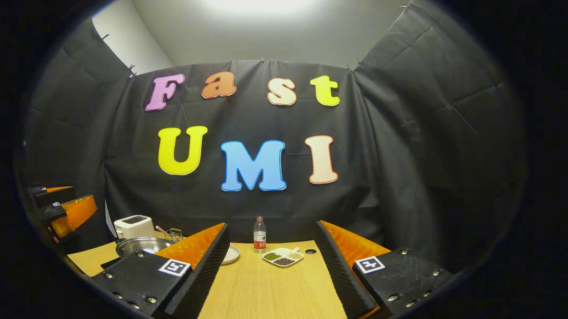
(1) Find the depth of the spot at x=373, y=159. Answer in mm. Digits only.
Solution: 857
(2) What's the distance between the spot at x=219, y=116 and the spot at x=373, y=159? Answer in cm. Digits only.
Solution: 94.0
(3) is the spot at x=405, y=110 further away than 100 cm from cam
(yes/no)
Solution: No
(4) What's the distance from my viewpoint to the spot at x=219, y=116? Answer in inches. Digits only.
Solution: 35.7
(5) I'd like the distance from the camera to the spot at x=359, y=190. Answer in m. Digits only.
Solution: 0.882
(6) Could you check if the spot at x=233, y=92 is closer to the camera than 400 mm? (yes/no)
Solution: No
